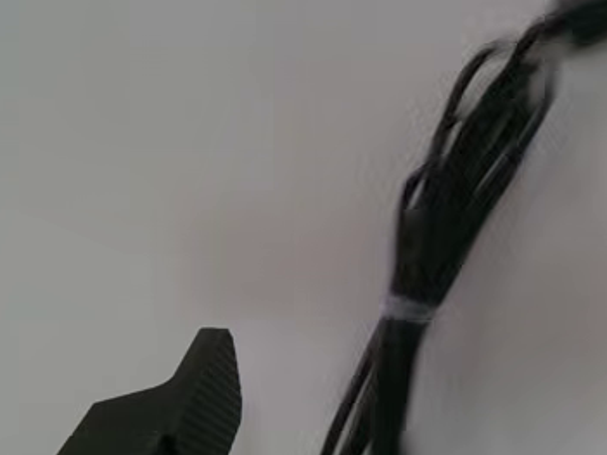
Question: How far away does the spot at pixel (x=28, y=308) sit from the point where this was shot?
Answer: 22.4 cm.

Question: I'm wondering how far the spot at pixel (x=585, y=54) is from the spot at pixel (x=313, y=189).
Answer: 7.8 cm.

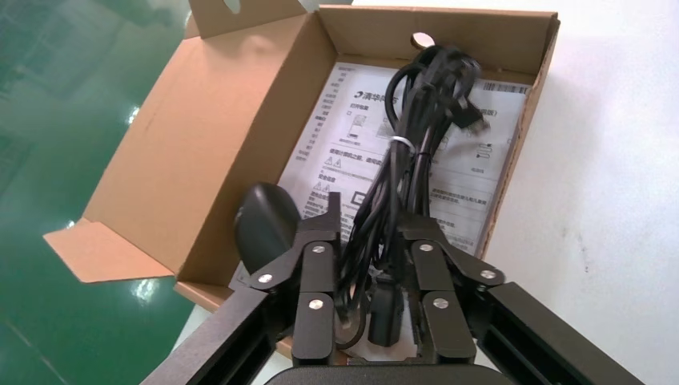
Question: How far away does the spot at pixel (x=504, y=201) sit from the point where this was shot?
Answer: 23.1 cm.

Question: I'm wondering how far the spot at pixel (x=227, y=245) is from the spot at pixel (x=595, y=123).
Answer: 27.5 cm.

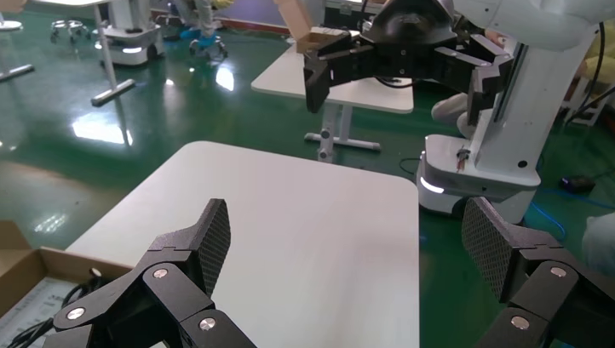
Question: How far away does the spot at pixel (x=135, y=100) sit from the point where this was shot?
Answer: 309.5 cm.

Question: I'm wondering how far the spot at pixel (x=445, y=235) is from the spot at pixel (x=76, y=108).
Answer: 283.3 cm.

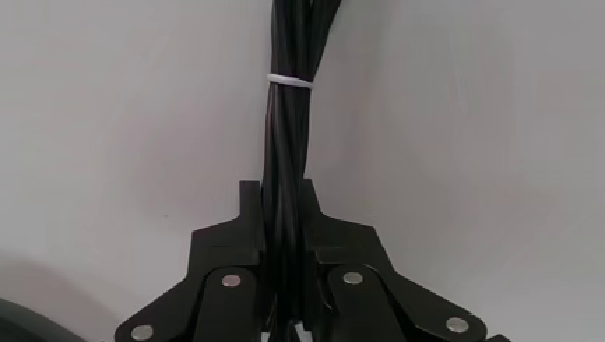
Question: How far away does the spot at pixel (x=583, y=235) sit from the point where this was shot?
Answer: 16.8 cm.

Question: I'm wondering how far the spot at pixel (x=186, y=147) is from the spot at pixel (x=221, y=80).
Answer: 2.2 cm.

